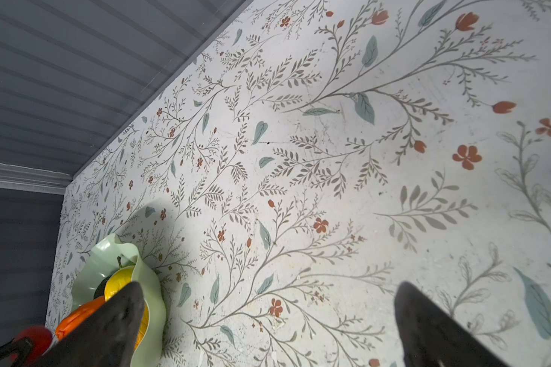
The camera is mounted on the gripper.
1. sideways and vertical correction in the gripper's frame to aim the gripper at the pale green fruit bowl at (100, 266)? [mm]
left: 258 and down: 237
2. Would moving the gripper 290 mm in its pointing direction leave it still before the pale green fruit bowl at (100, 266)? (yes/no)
no
